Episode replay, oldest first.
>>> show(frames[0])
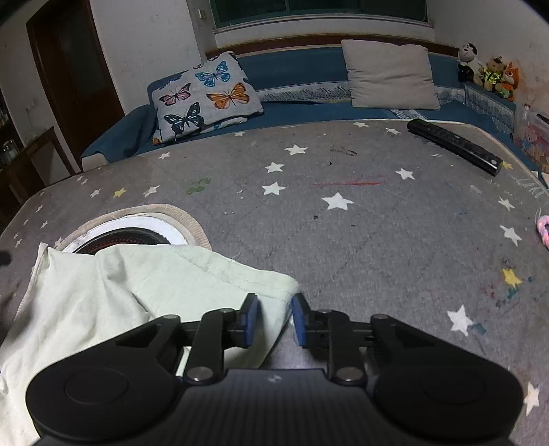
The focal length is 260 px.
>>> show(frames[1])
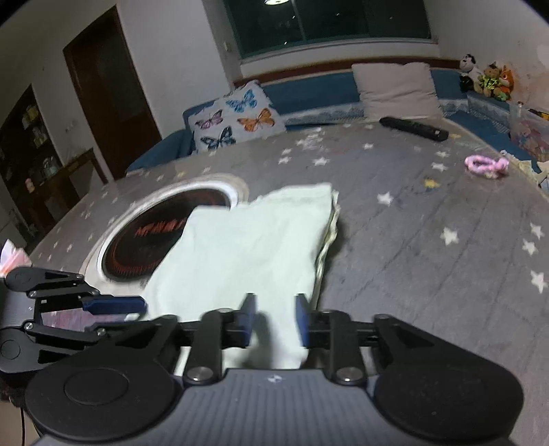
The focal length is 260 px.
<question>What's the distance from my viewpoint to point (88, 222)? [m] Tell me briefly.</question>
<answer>The z-distance from the camera to point (88, 222) is 0.510 metres.</answer>
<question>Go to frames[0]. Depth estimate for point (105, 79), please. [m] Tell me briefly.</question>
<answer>The z-distance from the camera to point (105, 79) is 1.475 metres.</answer>
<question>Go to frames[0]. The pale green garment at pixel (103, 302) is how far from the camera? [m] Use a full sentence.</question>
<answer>Seen from the camera, the pale green garment at pixel (103, 302) lies at a depth of 0.194 metres.</answer>
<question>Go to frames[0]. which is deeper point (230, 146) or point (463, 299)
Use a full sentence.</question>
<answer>Between point (463, 299) and point (230, 146), the one that lies farther from the camera is point (230, 146).</answer>
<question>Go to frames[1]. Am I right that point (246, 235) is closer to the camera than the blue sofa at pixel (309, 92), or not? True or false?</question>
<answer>true</answer>
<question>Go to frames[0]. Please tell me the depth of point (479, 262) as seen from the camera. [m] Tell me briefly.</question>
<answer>The depth of point (479, 262) is 0.163 metres.</answer>
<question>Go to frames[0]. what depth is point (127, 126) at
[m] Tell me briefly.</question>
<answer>The camera depth at point (127, 126) is 1.299 metres.</answer>
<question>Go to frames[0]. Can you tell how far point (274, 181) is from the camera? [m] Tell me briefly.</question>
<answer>Looking through the camera, point (274, 181) is about 0.282 metres away.</answer>
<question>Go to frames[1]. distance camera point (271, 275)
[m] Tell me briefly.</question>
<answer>The range from the camera to point (271, 275) is 0.185 metres.</answer>
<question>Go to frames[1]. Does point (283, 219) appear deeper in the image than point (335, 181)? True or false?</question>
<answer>false</answer>
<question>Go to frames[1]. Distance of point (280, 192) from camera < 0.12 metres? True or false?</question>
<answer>false</answer>
